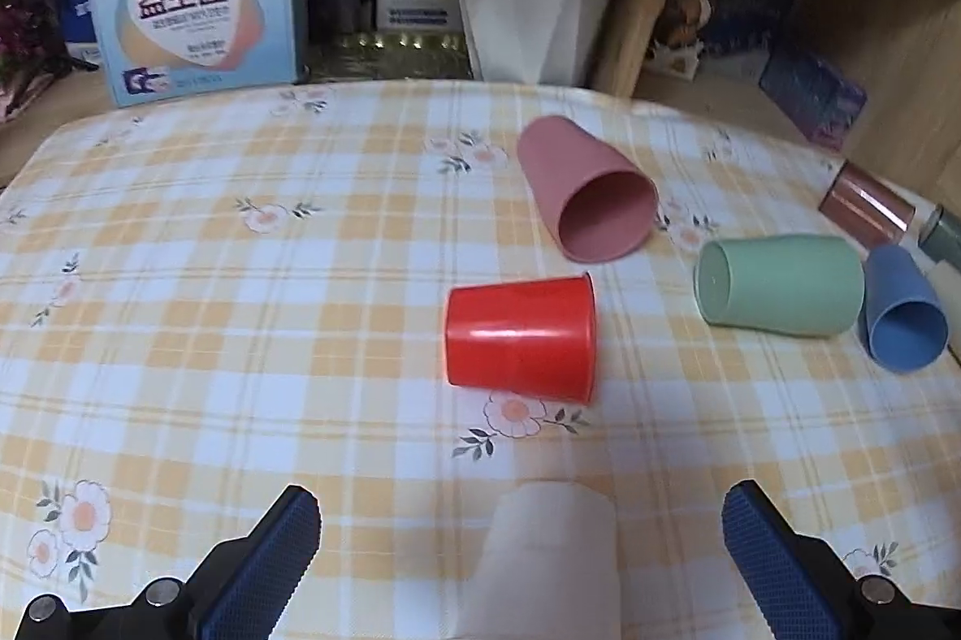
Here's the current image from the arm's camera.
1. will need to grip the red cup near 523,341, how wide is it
About 2.6 inches.
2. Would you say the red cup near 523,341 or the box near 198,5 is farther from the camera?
The farther one is the box.
